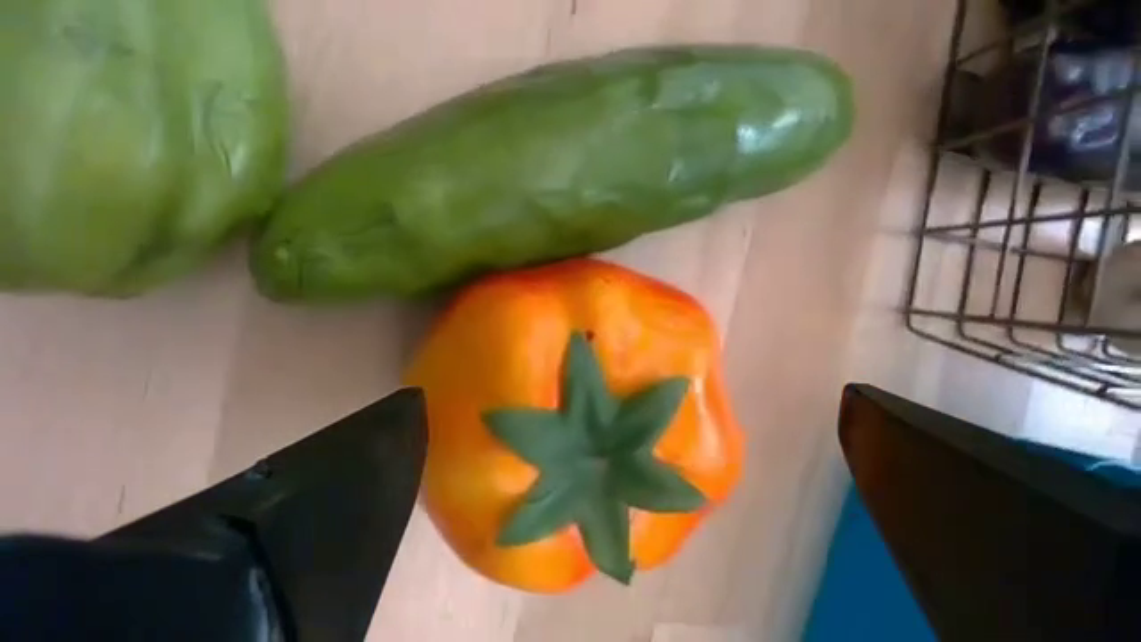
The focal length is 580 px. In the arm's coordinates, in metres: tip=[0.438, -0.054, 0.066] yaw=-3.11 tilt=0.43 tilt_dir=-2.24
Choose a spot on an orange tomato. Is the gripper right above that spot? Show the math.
Orange tomato: at (580, 428)
Spot straight below the gripper: (610, 413)
Offset right in the image ≈ -0.006 m
Offset up in the image ≈ -0.003 m
Image right, in the arm's axes = (cos(yaw), sin(yaw)) = (cos(-3.11), sin(-3.11)) = (-1.000, -0.032)
Image up, in the arm's axes = (-sin(yaw), cos(yaw)) = (0.032, -1.000)
Move = offset right · image right + offset up · image up = -0.006 · (-1.000, -0.032) + (-0.003) · (0.032, -1.000) = (0.006, 0.003) m
Goal = tip + move = (0.438, -0.054) + (0.006, 0.003) = (0.444, -0.051) m
Length of the move = √(0.006² + 0.003²) = 0.007 m
Lined up (within 0.02 m)? 0.007 < 0.02, so yes
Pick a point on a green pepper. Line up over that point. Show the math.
Green pepper: at (125, 132)
Spot straight below the gripper: (610, 413)
Offset right in the image ≈ -0.085 m
Offset up in the image ≈ 0.052 m
Image right, in the arm's axes = (cos(yaw), sin(yaw)) = (cos(-3.11), sin(-3.11)) = (-1.000, -0.032)
Image up, in the arm's axes = (-sin(yaw), cos(yaw)) = (0.032, -1.000)
Move = offset right · image right + offset up · image up = -0.085 · (-1.000, -0.032) + 0.052 · (0.032, -1.000) = (0.087, -0.049) m
Goal = tip + move = (0.438, -0.054) + (0.087, -0.049) = (0.525, -0.103) m
Length of the move = √(0.087² + (-0.049)²) = 0.100 m
Lined up to begin with (within 0.02 m)? 0.100 ≥ 0.02, so no
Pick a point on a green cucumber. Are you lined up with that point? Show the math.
Green cucumber: at (555, 170)
Spot straight below the gripper: (610, 413)
Offset right in the image ≈ -0.006 m
Offset up in the image ≈ 0.053 m
Image right, in the arm's axes = (cos(yaw), sin(yaw)) = (cos(-3.11), sin(-3.11)) = (-1.000, -0.032)
Image up, in the arm's axes = (-sin(yaw), cos(yaw)) = (0.032, -1.000)
Move = offset right · image right + offset up · image up = -0.006 · (-1.000, -0.032) + 0.053 · (0.032, -1.000) = (0.008, -0.053) m
Goal = tip + move = (0.438, -0.054) + (0.008, -0.053) = (0.446, -0.107) m
Length of the move = √(0.008² + (-0.053)²) = 0.054 m
Lined up (within 0.02 m)? 0.054 ≥ 0.02, so no
